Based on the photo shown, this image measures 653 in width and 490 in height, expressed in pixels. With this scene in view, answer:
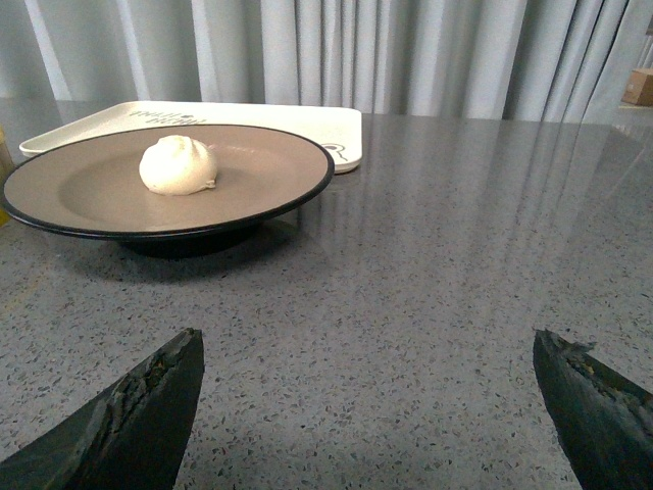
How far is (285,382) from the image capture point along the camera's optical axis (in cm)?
18.3

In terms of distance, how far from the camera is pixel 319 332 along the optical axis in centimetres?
21.2

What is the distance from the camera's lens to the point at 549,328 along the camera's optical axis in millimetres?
220

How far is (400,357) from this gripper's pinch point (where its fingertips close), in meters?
0.106

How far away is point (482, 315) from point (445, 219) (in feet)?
0.408

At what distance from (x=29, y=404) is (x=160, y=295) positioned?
8.2 centimetres

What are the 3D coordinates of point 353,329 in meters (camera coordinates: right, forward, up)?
(0.014, 0.215, -0.042)

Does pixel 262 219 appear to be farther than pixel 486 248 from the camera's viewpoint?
No

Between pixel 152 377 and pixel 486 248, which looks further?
pixel 486 248

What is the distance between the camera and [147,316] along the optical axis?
0.718 feet

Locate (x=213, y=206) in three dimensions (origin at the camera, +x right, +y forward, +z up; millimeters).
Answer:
(-79, 282, 30)

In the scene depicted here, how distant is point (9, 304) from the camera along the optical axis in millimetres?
227

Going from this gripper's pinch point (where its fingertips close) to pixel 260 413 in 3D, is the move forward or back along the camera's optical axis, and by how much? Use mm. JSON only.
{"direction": "forward", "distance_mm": 68}

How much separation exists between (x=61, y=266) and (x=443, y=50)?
59.4 centimetres

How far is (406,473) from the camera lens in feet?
0.486

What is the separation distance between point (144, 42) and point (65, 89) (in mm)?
186

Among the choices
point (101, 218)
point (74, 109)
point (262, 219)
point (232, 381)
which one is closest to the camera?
point (232, 381)

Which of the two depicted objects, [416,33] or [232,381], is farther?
[416,33]

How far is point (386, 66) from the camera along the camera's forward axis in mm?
637

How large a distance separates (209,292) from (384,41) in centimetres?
53.3

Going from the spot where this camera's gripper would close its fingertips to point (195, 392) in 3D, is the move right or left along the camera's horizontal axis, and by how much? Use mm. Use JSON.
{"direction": "left", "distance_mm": 38}

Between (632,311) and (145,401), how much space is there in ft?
0.867

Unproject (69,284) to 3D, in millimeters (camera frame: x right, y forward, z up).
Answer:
(-156, 244, -21)

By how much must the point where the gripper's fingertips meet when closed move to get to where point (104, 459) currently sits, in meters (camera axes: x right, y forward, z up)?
(-0.043, -0.037, -0.010)

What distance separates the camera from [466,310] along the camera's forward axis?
0.231 metres

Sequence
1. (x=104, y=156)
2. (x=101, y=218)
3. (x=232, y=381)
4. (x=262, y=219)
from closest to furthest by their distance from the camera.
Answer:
(x=232, y=381)
(x=262, y=219)
(x=101, y=218)
(x=104, y=156)

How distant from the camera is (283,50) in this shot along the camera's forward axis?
0.634m
